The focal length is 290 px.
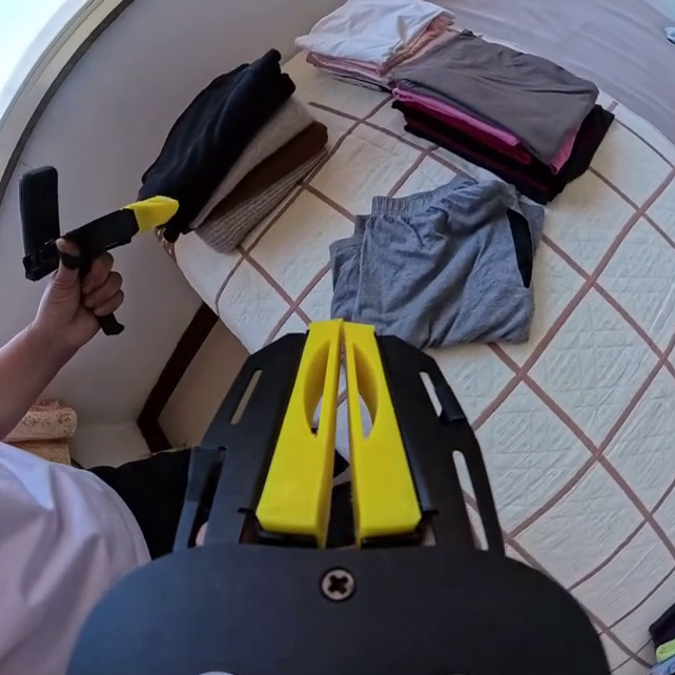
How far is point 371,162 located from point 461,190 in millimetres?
186

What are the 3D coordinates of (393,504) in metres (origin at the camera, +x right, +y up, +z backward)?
(0.013, -0.038, -0.060)

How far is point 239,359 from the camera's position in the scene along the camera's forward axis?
3.645ft

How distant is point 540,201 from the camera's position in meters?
0.327

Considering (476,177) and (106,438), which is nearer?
(476,177)

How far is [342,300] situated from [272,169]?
0.256 metres

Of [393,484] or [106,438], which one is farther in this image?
[106,438]

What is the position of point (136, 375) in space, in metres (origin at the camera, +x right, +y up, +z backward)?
(-0.841, -0.141, -1.054)

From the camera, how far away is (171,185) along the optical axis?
0.372m

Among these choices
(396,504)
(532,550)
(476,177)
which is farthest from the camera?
(476,177)

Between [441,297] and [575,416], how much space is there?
0.233m

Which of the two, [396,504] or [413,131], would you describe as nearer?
[396,504]

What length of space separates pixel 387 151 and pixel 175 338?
1.046 m

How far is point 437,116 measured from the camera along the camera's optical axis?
34.2cm

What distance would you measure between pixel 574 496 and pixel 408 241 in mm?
409

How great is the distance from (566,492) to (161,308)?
122.9 centimetres

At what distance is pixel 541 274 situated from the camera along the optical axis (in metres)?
0.325

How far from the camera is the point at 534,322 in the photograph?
323mm

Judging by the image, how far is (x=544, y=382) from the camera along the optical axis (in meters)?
0.308

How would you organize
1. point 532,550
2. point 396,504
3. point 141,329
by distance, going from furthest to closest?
point 141,329
point 532,550
point 396,504

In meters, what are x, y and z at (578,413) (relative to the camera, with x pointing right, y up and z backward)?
(0.303, -0.088, -0.284)

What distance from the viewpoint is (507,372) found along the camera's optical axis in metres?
0.329

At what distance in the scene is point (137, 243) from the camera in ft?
2.606
